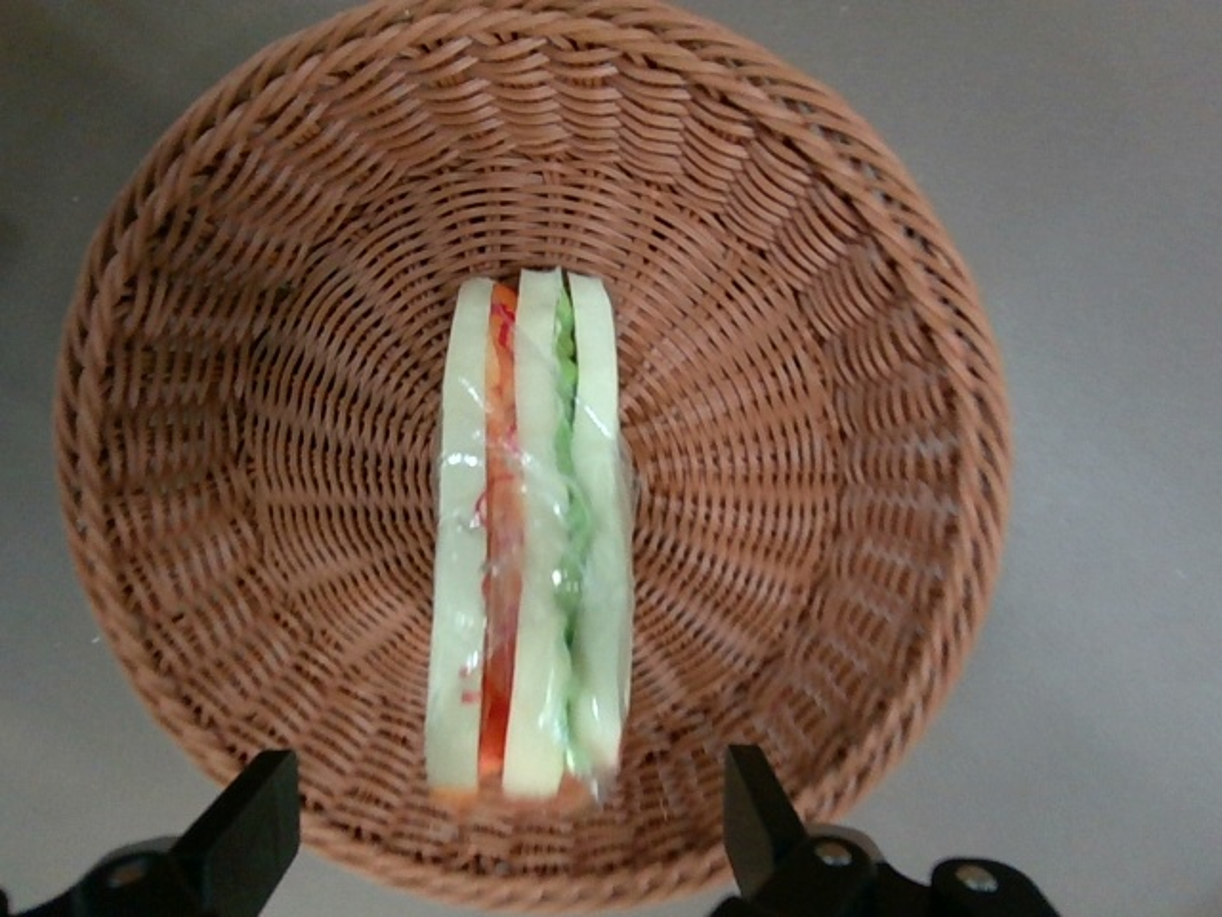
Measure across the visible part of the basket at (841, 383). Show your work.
True size: about 28.8 cm
Opposite edges: (56, 455), (1011, 455)
Apparent size = 1011 - 56 = 955 px
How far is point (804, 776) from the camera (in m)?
0.246
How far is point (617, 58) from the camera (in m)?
0.200
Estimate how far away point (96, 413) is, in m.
0.226
